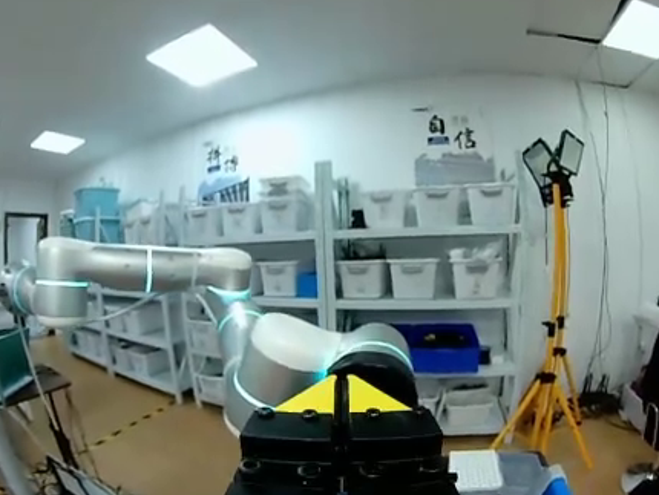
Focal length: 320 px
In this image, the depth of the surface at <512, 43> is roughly 1.633 m.
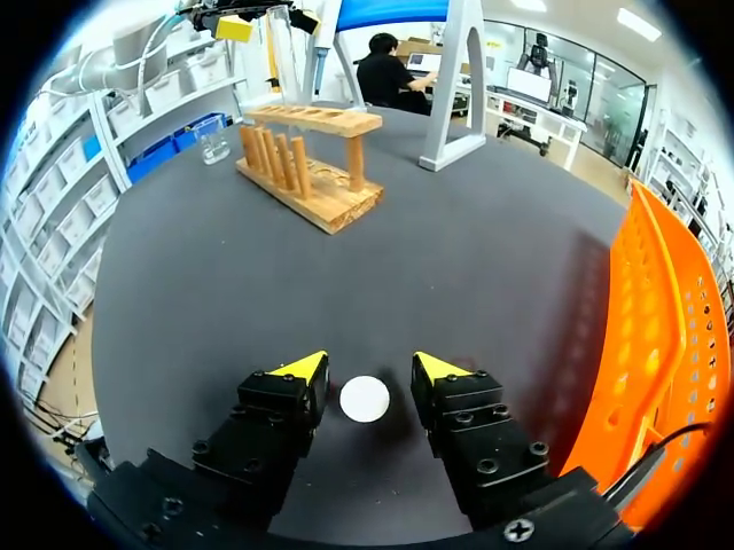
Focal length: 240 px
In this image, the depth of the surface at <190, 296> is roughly 0.164 m.
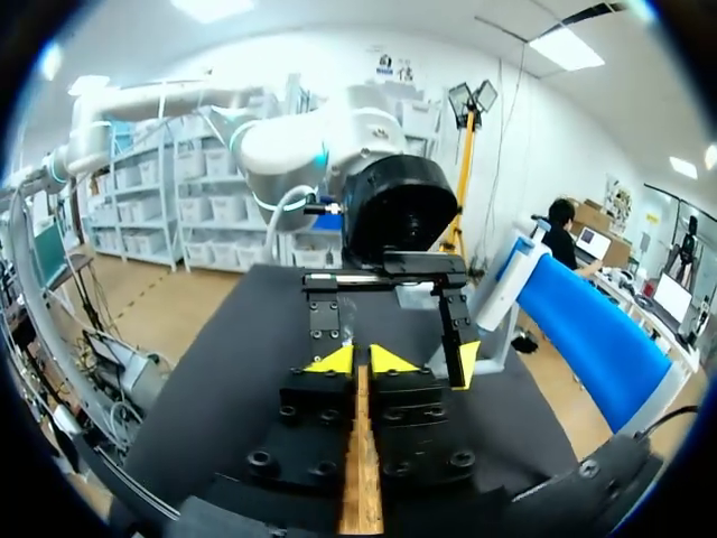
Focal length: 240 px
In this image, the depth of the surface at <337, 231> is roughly 1.825 m.
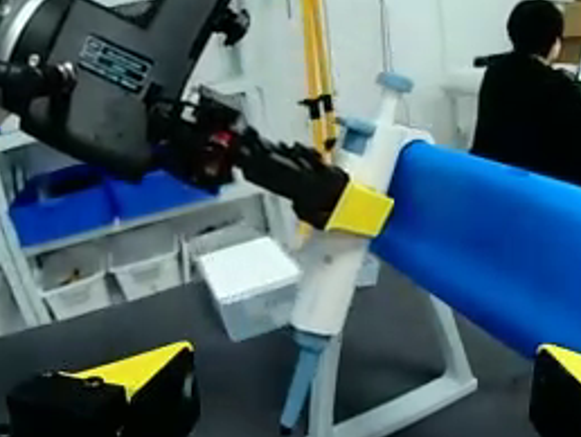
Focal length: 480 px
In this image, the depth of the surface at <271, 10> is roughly 2.214 m.
